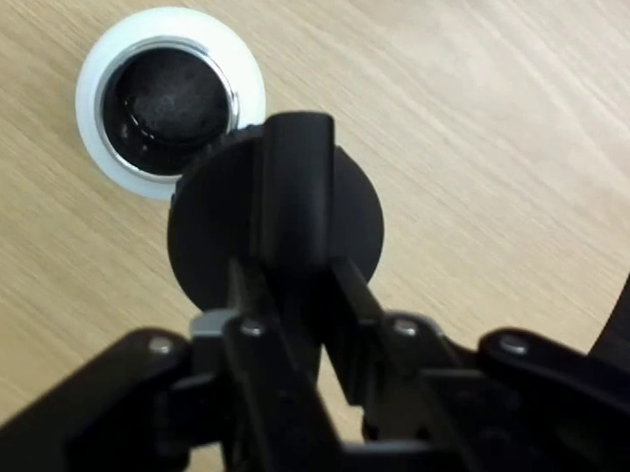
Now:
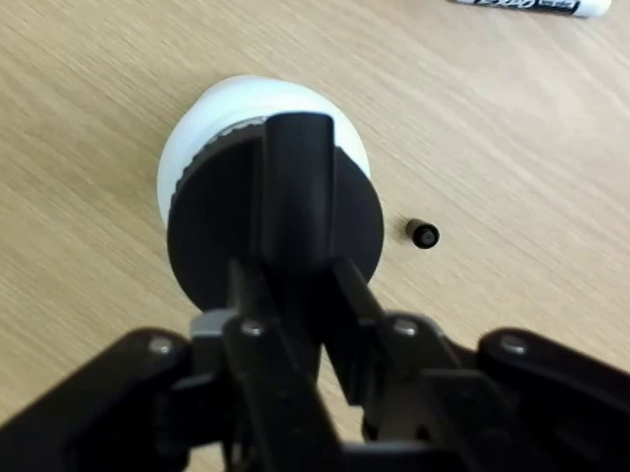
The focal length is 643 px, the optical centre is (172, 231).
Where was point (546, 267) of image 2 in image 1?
[456, 214]
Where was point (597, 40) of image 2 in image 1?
[505, 2]
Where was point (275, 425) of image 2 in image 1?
on the gripper
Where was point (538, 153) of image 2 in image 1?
[451, 107]
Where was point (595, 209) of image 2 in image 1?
[501, 161]
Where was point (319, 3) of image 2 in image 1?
out of view
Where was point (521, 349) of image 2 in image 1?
on the gripper
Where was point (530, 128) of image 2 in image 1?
[444, 82]
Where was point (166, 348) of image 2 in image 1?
on the gripper
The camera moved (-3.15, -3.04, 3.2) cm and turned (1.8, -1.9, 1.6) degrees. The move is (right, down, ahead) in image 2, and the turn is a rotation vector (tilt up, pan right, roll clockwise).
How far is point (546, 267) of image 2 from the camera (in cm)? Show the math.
Match in image 1: (456, 214)
Lens distortion: small
With the camera's turn undone = (456, 214) rotated by (-1.8, 1.9, -1.6) degrees = (481, 226)
Disparity in x = 481 - 546 = -65 px
Pixels from centre = 481 - 172 = 309 px
Depth = (focal length × move right - pixels from centre × move ahead) / disparity = (643 × (-3.15) - 309 × 3.2) / (-65) = (-2025.45 - 988.8) / (-65) = -3014.25 / (-65) = 46.4 cm
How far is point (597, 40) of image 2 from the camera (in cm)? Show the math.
Match in image 1: (505, 2)
Lens distortion: small
With the camera's turn undone = (505, 2) rotated by (-1.8, 1.9, -1.6) degrees = (522, 11)
Disparity in x = 522 - 597 = -75 px
Pixels from centre = 522 - 172 = 350 px
Depth = (focal length × move right - pixels from centre × move ahead) / disparity = (643 × (-3.15) - 350 × 3.2) / (-75) = (-2025.45 - 1120) / (-75) = -3145.45 / (-75) = 41.9 cm
